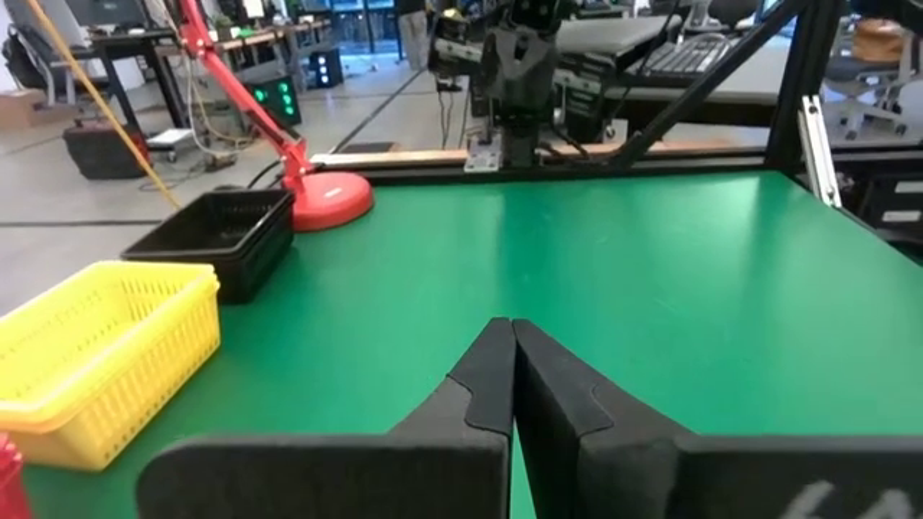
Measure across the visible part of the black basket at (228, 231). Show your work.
Actual size ~ 14.7 cm
Edge pixels: (133, 246), (289, 246)
Size in the image = 289 - 133 = 156 px
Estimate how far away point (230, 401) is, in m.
0.336
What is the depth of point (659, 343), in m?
0.359
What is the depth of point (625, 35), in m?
0.965
